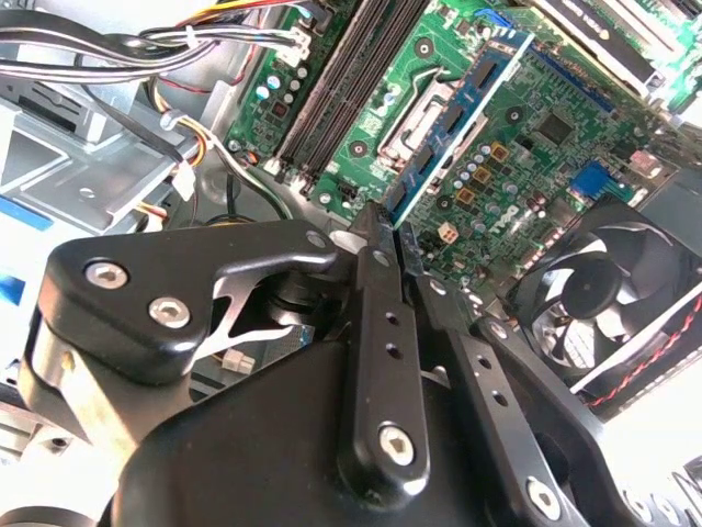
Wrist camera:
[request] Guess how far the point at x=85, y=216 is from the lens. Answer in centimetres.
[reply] 17.3 cm
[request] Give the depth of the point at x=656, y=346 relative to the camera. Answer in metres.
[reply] 0.197 m
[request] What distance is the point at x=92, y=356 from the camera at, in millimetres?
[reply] 72 mm
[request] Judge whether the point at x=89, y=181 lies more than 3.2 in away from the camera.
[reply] yes
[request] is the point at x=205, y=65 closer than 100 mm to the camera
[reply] no
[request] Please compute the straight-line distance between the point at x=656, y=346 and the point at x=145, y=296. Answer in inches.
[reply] 8.5 in
